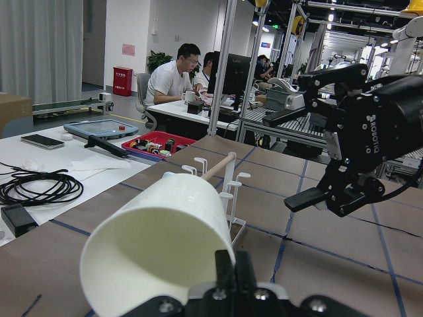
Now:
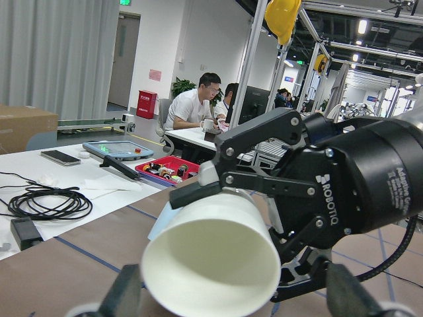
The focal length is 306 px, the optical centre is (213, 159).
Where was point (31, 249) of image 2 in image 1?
[27, 234]
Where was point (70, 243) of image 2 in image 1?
[67, 224]
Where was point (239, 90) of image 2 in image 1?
[221, 58]
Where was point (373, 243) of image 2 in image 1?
hidden
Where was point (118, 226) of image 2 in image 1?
[113, 203]
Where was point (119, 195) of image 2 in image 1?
[109, 174]
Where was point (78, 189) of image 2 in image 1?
[66, 171]
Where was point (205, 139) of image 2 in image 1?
[189, 111]
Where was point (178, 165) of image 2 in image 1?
[164, 139]
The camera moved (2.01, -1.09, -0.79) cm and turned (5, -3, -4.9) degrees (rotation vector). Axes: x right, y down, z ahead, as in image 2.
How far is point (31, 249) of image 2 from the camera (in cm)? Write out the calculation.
In image 1: (27, 234)
Lens distortion: small
With the camera's turn undone = (27, 234) rotated by (-5, 3, 4.9) degrees = (38, 245)
Disparity in x = 38 - 31 = 7 px, too small to triangulate
Depth by eye: about 61.6 cm
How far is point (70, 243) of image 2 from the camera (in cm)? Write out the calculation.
In image 1: (67, 224)
Lens distortion: small
With the camera's turn undone = (67, 224) rotated by (-5, 3, 4.9) degrees = (77, 238)
Disparity in x = 77 - 70 = 7 px, too small to triangulate
Depth by eye: about 66.2 cm
